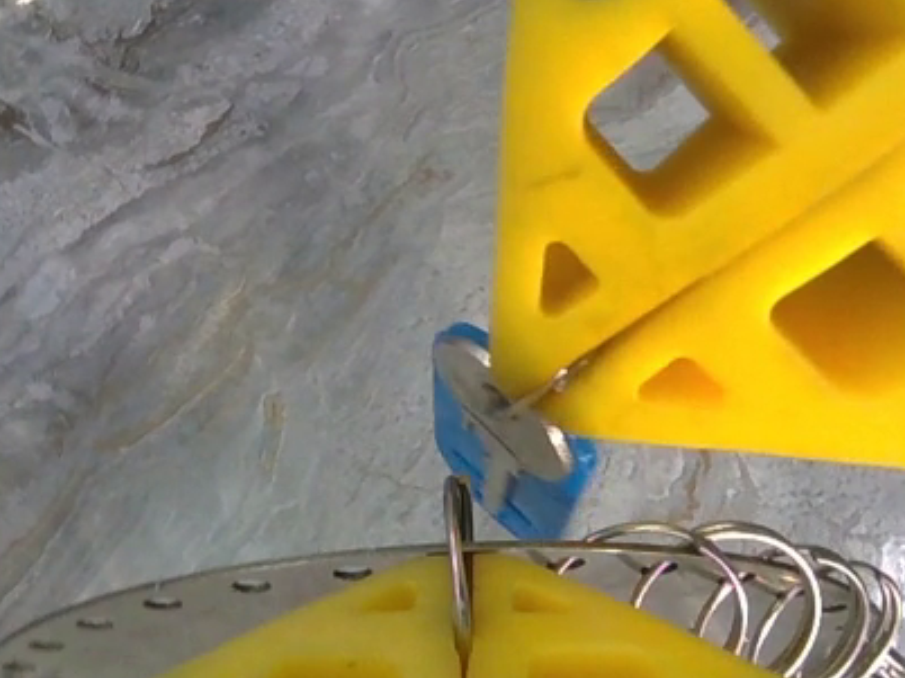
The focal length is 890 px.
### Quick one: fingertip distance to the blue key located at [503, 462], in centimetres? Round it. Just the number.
2

